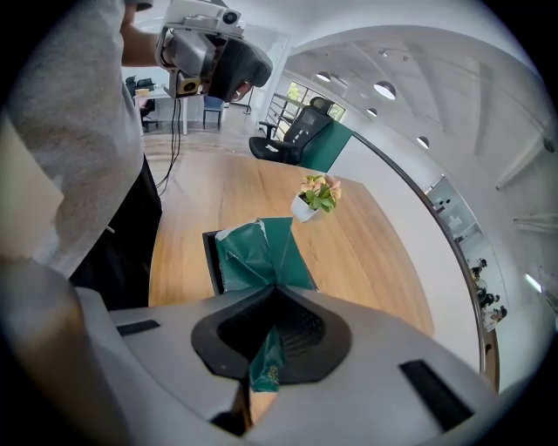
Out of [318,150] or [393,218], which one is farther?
[318,150]

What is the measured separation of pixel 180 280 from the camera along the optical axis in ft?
0.635

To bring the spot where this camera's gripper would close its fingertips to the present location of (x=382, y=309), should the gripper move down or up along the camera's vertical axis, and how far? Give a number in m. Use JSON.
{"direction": "down", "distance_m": 0.220}

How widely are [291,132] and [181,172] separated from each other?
1501 mm

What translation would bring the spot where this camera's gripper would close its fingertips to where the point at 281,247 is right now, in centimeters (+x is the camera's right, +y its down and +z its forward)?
(0.9, -2.6, 2.1)

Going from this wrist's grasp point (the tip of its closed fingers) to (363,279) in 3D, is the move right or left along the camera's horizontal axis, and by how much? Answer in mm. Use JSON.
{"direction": "right", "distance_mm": 260}

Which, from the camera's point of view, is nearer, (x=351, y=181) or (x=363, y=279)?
(x=363, y=279)

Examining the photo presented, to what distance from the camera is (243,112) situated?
368.2 centimetres

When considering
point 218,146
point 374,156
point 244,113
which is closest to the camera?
point 374,156

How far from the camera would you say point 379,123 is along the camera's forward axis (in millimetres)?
4039

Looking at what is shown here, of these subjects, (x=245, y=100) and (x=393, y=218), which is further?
(x=245, y=100)

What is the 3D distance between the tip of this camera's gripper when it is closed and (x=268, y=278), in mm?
10

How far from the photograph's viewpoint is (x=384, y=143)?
410.7 cm

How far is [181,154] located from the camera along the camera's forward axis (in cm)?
152.1

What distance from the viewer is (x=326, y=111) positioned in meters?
1.058

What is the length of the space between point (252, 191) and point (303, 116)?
1490 millimetres

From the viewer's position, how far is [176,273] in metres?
0.198

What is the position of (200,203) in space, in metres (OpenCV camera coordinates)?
(-0.197, -0.044, 0.302)

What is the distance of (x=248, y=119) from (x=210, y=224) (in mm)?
4384

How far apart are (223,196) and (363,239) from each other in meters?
0.500

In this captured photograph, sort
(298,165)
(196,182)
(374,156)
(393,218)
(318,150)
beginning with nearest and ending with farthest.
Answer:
(196,182)
(393,218)
(374,156)
(318,150)
(298,165)

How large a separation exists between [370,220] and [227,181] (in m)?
0.624

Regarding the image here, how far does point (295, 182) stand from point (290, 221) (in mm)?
388

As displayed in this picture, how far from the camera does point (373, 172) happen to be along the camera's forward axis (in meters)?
0.739

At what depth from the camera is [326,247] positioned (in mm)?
360

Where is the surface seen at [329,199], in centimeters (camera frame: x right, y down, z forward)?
(12.1, -5.2, 30.5)

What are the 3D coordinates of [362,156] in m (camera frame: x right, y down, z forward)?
(0.603, -0.468, 0.806)
